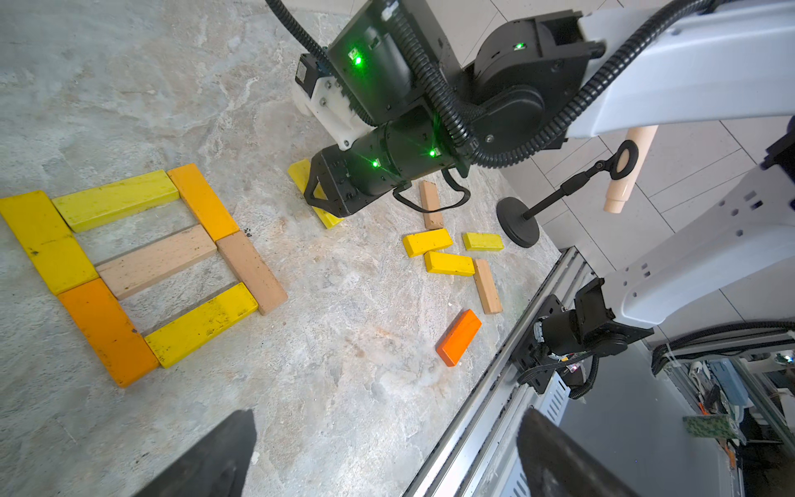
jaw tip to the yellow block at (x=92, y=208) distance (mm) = 325
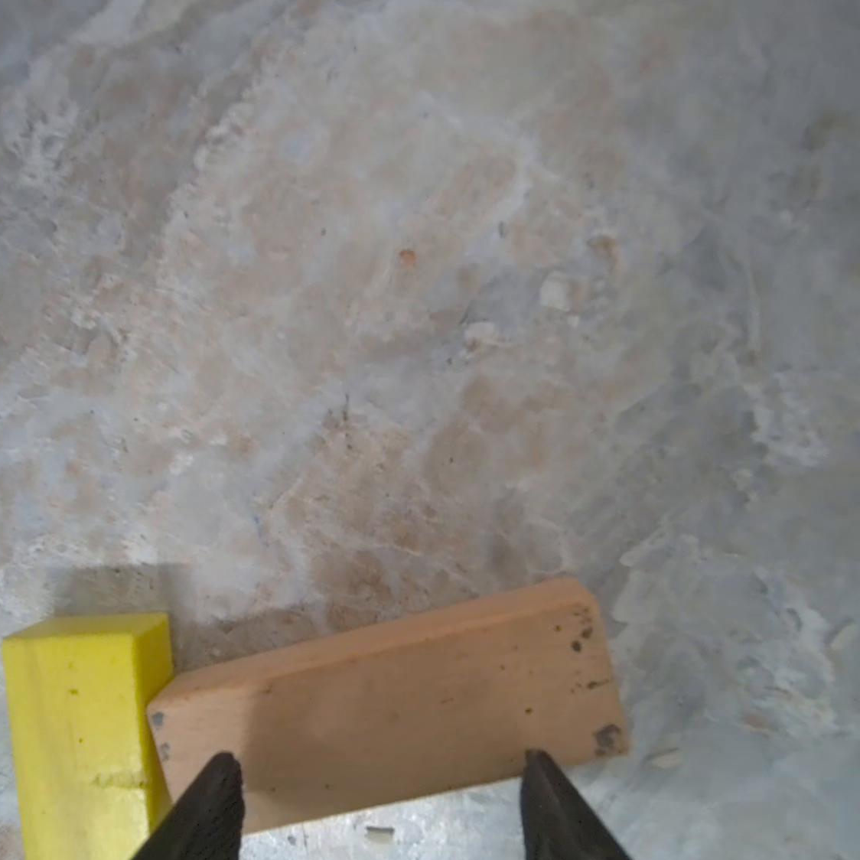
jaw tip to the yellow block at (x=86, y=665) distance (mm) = 62
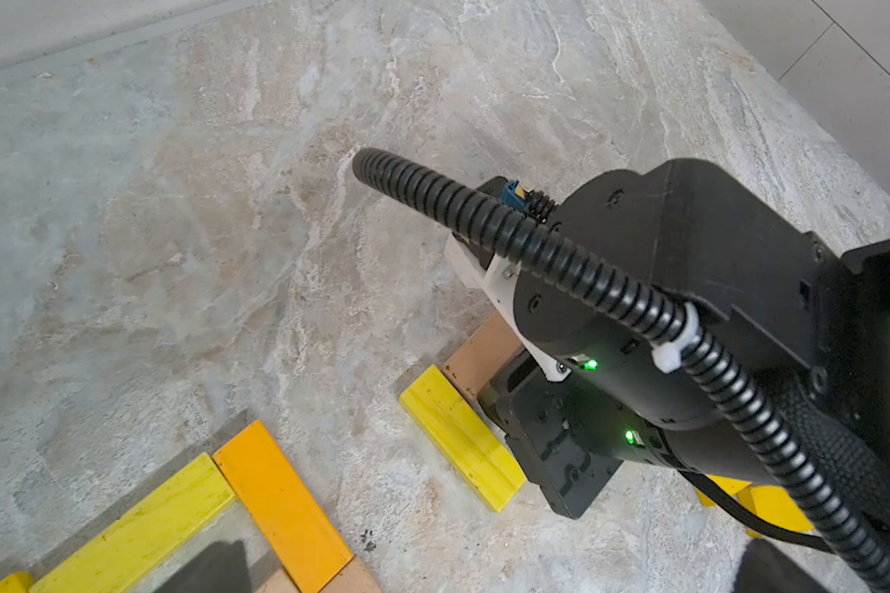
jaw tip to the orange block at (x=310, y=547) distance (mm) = 219
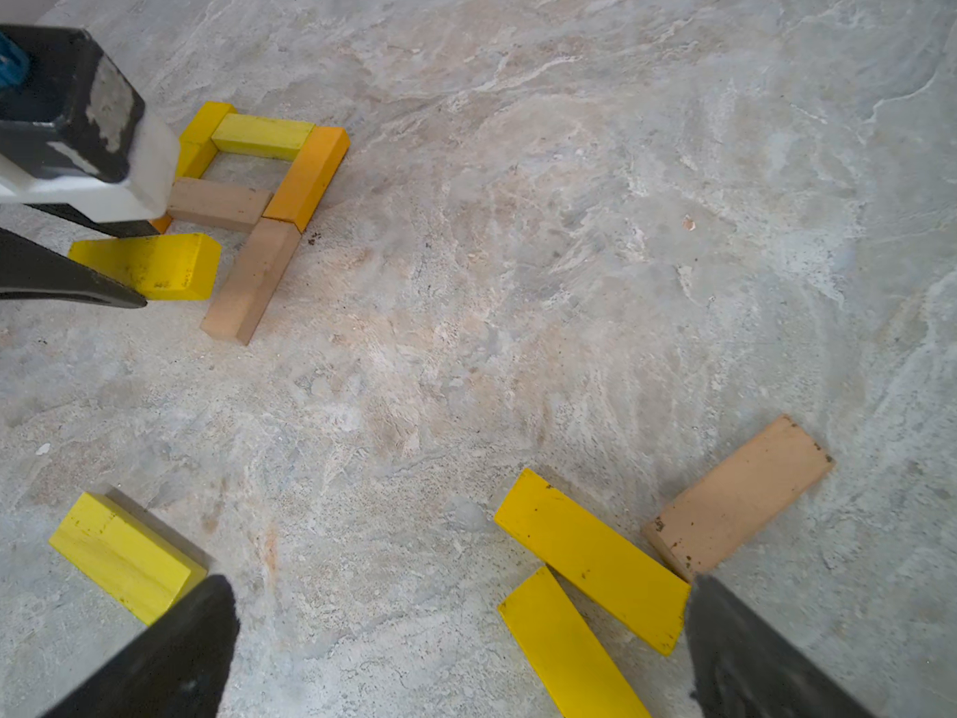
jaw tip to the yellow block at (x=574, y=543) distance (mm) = 146
